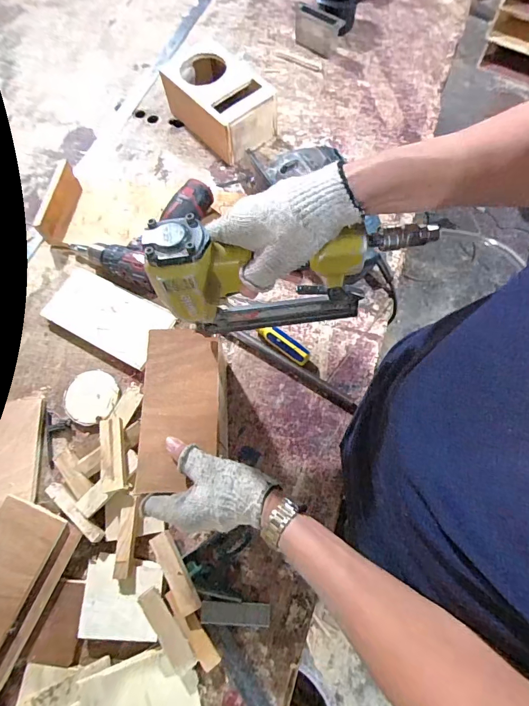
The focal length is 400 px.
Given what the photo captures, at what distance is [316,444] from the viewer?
0.575 meters

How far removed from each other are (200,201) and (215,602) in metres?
0.587

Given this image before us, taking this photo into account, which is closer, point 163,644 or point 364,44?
point 163,644

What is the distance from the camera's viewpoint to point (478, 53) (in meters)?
1.779

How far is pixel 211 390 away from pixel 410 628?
303 millimetres

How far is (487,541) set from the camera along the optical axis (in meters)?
0.264

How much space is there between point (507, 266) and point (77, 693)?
1.711m

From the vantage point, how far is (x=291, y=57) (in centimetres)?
84.7

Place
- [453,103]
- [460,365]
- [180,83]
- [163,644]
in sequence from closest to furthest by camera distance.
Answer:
[460,365] → [163,644] → [180,83] → [453,103]

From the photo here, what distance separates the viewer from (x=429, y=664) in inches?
11.54

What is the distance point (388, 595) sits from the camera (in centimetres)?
33.5

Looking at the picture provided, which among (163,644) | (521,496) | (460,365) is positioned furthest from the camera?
(163,644)

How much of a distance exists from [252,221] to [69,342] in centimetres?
43.5

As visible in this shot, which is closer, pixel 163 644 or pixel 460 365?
pixel 460 365

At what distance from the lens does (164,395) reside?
1.575 feet

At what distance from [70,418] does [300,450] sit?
1.109 ft

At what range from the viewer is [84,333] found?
2.051ft

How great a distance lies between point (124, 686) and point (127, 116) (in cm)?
94.3

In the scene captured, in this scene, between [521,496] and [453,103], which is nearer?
[521,496]

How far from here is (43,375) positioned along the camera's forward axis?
61.4 centimetres

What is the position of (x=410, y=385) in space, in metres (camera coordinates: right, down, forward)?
(0.126, 0.028, 0.342)

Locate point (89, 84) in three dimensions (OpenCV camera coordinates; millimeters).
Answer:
(-374, -571, 843)

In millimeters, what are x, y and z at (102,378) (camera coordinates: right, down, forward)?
(-249, 39, 609)
